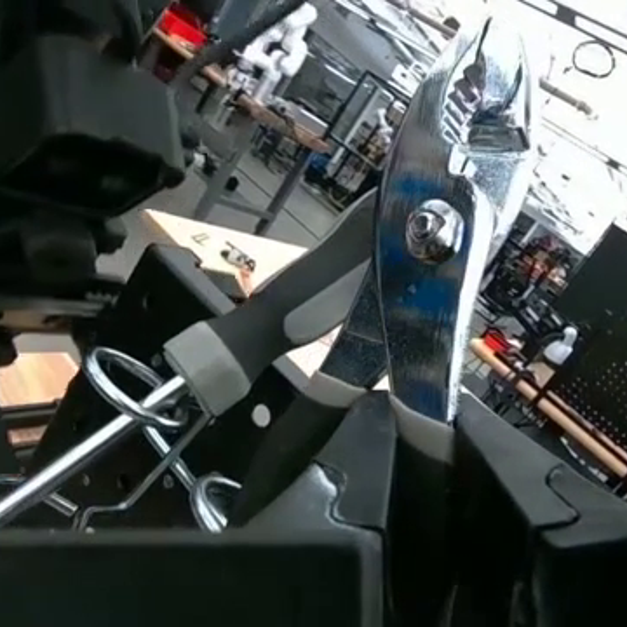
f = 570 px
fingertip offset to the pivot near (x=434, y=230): Right: 0.0 inches; up: 1.4 inches; back: 0.1 inches
